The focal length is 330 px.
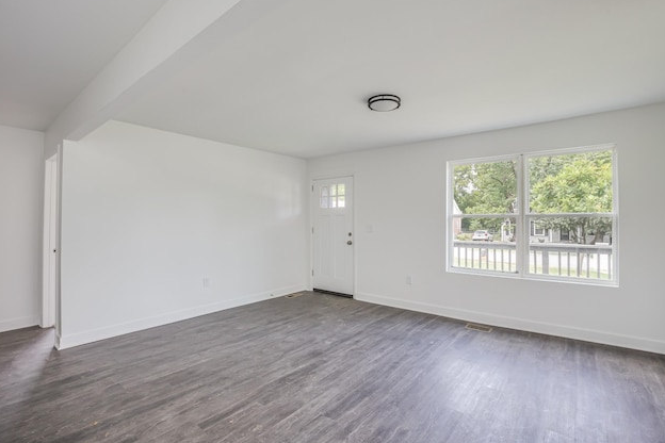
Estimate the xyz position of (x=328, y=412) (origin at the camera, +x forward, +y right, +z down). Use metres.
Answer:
(2.27, -0.03, 1.33)

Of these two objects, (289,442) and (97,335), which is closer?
(289,442)

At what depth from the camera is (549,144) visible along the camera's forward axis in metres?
3.74

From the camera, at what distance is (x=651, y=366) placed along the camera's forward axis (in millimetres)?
2886

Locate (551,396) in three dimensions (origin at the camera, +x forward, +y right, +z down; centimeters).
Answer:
(245, 165, 132)

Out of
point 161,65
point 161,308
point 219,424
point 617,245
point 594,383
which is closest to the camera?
point 161,65

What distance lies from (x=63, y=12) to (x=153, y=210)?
2661 millimetres

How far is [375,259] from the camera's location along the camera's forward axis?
5207mm

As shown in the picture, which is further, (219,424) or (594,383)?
(594,383)

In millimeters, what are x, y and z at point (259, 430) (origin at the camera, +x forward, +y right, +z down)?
(2084, -462, 1327)

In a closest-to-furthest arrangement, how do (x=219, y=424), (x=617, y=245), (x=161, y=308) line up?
(x=219, y=424) < (x=617, y=245) < (x=161, y=308)

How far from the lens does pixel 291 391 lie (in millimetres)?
2557

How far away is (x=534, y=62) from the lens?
91.2 inches

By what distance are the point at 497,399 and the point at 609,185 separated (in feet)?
8.80

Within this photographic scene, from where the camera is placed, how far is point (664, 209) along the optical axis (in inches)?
124

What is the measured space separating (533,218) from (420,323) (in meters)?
1.88

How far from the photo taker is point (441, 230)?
4.52 metres

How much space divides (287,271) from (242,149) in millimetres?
2185

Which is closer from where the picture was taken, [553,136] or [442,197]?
[553,136]

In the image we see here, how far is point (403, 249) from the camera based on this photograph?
4894 millimetres

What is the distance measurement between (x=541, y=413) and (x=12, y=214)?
18.9ft

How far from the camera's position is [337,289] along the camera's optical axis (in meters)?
5.72

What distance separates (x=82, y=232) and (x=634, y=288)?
580 cm
